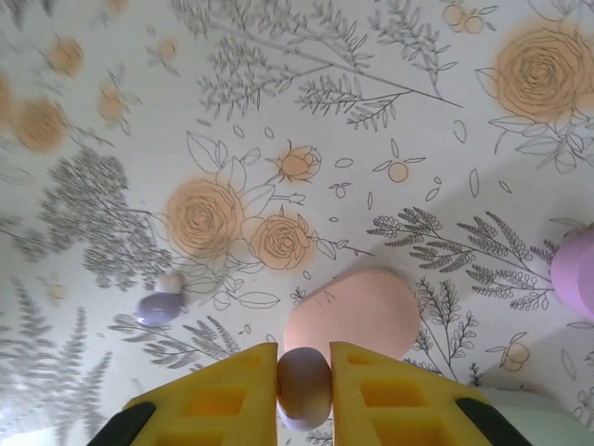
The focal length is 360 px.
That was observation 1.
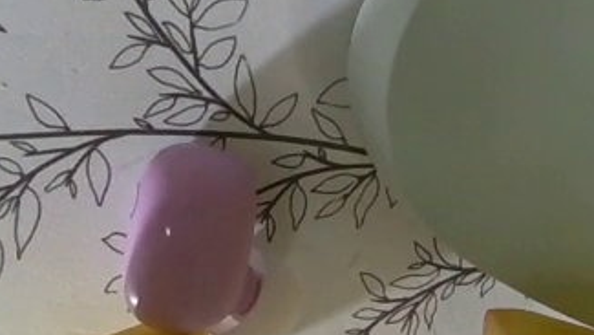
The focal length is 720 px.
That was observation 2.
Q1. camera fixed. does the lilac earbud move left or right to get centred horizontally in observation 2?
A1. right

